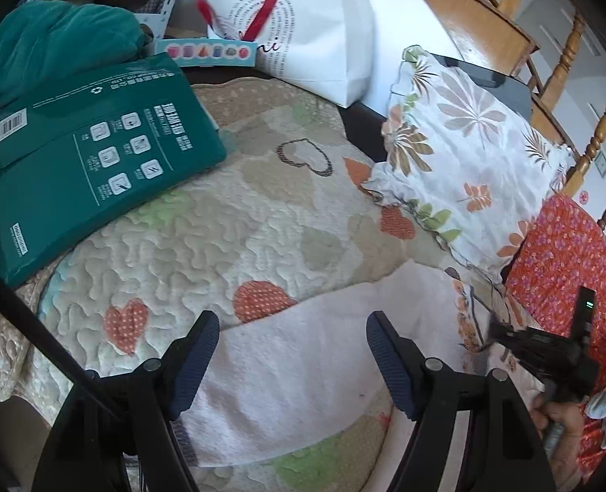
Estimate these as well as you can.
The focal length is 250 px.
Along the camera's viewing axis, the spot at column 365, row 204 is 41.9 centimetres out.
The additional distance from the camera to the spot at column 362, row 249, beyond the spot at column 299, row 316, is 11.1 centimetres.
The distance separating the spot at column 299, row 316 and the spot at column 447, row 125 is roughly 48.1 centimetres.
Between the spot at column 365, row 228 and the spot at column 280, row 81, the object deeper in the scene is the spot at column 280, row 81.
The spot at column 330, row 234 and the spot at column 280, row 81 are 41.0 centimetres apart.
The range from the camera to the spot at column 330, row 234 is 33.3 centimetres.
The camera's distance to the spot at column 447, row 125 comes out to 41.0 centimetres.
